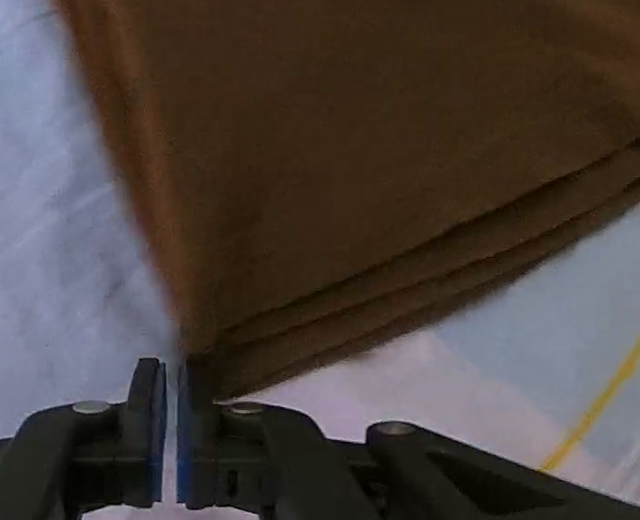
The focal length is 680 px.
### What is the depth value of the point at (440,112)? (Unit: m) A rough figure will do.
Approximately 0.17 metres.

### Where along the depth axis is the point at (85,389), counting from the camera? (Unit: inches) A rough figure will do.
The depth is 6 inches.

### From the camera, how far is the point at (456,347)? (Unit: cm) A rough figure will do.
That's 16 centimetres.

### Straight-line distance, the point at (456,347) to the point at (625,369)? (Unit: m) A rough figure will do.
~0.05 metres

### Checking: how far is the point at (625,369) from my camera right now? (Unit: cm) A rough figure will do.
The depth is 17 centimetres.

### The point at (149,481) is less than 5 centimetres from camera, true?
No

